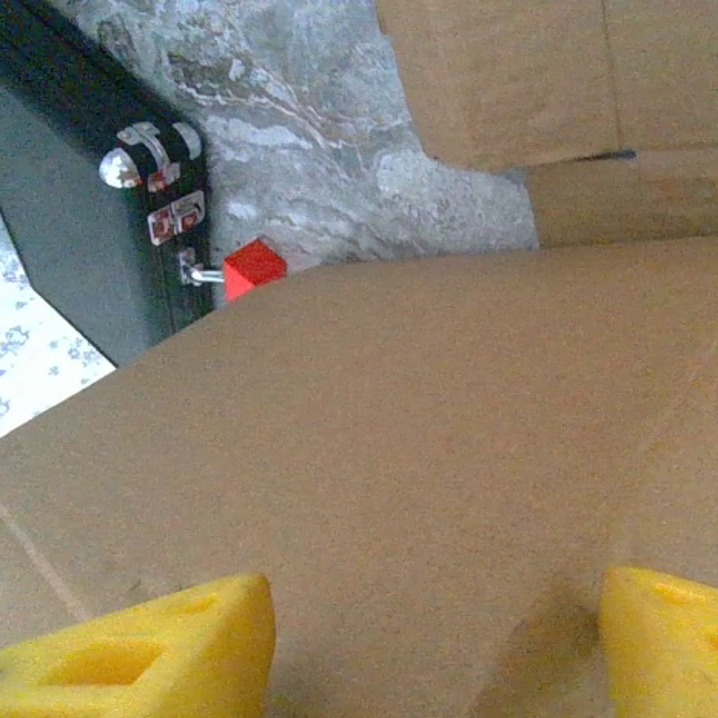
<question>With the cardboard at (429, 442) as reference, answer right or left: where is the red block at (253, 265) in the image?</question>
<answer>left</answer>
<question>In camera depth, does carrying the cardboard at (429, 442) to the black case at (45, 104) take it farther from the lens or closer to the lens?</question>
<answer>farther</answer>
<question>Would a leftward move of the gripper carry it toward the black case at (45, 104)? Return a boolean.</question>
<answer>true</answer>
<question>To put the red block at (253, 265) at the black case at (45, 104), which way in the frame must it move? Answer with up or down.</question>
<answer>up</answer>
